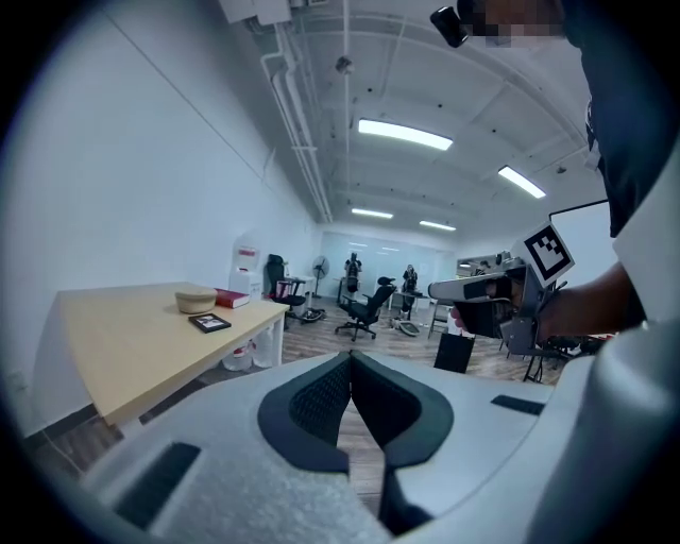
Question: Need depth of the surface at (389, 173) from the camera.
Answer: 3.88 m

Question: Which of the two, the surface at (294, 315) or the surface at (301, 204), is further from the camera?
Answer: The surface at (301, 204)

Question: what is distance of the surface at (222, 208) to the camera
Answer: 1.36 m

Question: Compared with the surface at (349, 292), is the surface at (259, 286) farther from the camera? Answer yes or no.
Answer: No

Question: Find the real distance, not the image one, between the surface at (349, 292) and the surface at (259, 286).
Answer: 3.02 m

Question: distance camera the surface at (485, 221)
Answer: 4.33 m

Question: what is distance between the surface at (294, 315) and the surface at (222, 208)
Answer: 2.15 m

